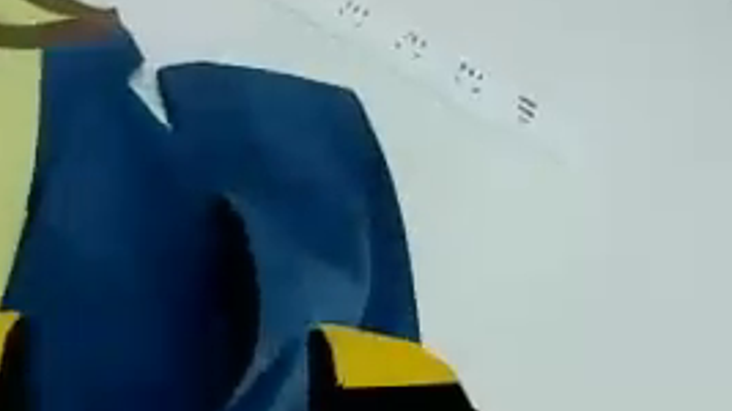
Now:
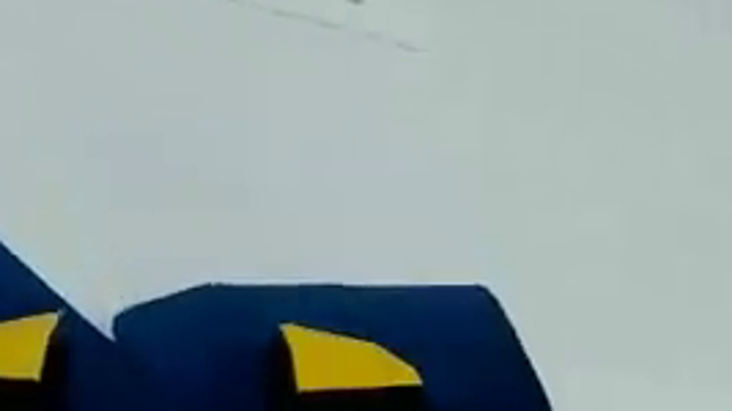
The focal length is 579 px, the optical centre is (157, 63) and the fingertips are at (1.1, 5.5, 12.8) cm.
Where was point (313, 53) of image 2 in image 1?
[488, 158]
